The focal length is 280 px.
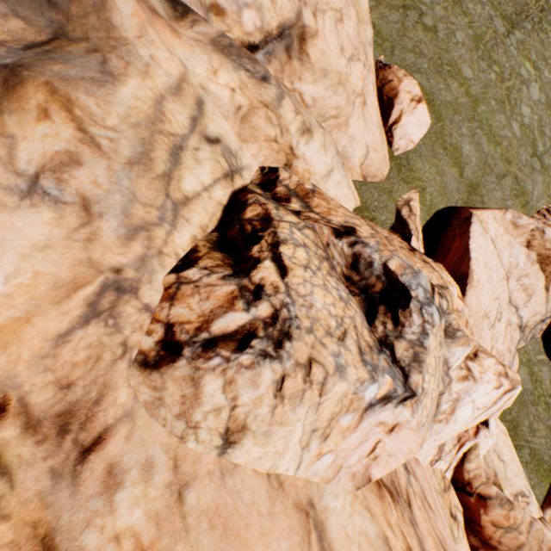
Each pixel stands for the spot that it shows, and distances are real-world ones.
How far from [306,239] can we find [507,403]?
6.28 m

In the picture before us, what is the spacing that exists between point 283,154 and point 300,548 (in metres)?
6.68

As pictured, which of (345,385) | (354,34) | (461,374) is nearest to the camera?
(345,385)

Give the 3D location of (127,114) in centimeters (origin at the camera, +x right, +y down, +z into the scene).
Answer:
(-216, -236, 404)

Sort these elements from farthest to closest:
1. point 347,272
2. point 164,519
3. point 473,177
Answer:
1. point 473,177
2. point 347,272
3. point 164,519

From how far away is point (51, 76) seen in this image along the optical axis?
11.6 ft

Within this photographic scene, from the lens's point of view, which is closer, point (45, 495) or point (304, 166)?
point (45, 495)

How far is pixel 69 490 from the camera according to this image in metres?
2.41

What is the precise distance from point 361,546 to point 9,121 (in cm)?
695

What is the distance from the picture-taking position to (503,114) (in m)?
13.5

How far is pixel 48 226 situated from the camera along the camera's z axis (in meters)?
3.40

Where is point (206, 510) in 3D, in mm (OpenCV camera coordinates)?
(-701, 2372, 2785)

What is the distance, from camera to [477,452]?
337 inches

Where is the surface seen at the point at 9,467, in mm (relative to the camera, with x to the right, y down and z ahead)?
(-2276, 1642, 2361)

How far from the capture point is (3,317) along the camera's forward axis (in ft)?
9.53

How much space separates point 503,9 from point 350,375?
22878 millimetres

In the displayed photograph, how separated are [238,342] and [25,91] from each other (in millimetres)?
4164

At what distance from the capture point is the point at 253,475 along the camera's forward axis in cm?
326

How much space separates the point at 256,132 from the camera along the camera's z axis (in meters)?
6.09

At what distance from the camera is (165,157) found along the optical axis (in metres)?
4.32

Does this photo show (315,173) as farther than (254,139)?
Yes

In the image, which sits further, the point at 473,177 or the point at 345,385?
the point at 473,177

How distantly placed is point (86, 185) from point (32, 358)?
7.01 feet
